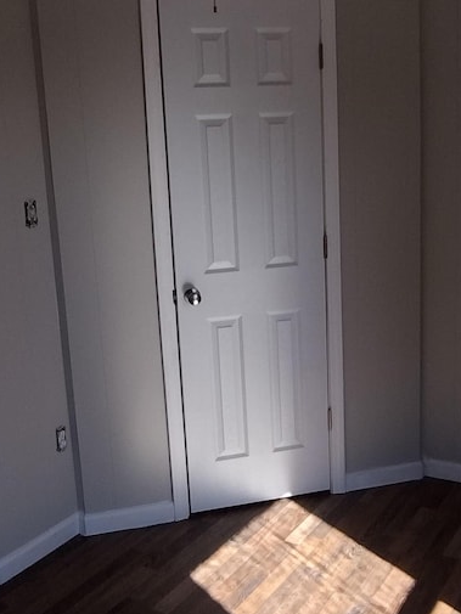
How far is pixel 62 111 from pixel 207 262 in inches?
29.5

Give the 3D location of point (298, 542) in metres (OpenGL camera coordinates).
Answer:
(0.26, -0.88, -3.02)

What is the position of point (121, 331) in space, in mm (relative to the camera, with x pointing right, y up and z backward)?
(-407, -91, -3043)

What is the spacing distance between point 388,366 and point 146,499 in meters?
1.12

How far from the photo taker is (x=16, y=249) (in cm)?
281

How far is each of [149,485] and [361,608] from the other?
0.99 metres

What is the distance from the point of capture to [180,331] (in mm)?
3099

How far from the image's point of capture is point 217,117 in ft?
9.76

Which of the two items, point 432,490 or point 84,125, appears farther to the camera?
point 432,490

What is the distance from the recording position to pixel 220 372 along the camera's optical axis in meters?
3.17

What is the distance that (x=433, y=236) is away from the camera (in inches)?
129

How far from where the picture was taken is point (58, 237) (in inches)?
115

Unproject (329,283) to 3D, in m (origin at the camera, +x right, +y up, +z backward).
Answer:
(0.39, 0.09, -3.21)

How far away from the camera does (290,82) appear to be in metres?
3.01

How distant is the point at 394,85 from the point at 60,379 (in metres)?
1.71

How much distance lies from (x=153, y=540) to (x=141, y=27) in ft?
6.21

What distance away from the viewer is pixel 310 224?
3.15m

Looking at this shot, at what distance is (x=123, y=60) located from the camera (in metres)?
2.87

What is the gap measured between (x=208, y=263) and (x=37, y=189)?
0.68 m
